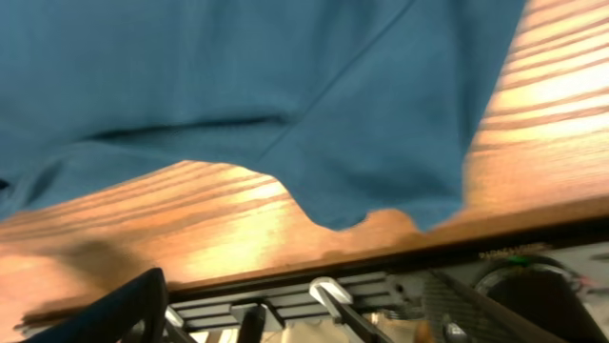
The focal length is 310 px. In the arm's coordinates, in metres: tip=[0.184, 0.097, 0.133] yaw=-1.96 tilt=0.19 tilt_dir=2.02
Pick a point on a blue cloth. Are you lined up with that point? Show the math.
Blue cloth: at (326, 93)
Going straight down, the gripper lands at: (327, 117)
Gap right in the picture ≈ -0.001 m
Gap up in the picture ≈ 0.016 m
Picture right, in the arm's axes = (cos(yaw), sin(yaw)) = (cos(-1.96), sin(-1.96)) = (-0.379, -0.925)
Picture up, in the arm's axes = (-sin(yaw), cos(yaw)) = (0.925, -0.379)
Move = gap right * picture right + gap up * picture up = -0.001 * (-0.379, -0.925) + 0.016 * (0.925, -0.379) = (0.015, -0.005) m
New position = tip + move = (0.184, 0.097) + (0.015, -0.005) = (0.199, 0.092) m
Length of the move = sqrt(0.015^2 + (-0.005)^2) = 0.016 m
Lined up (within 0.02 m)? 0.016 < 0.02, so yes
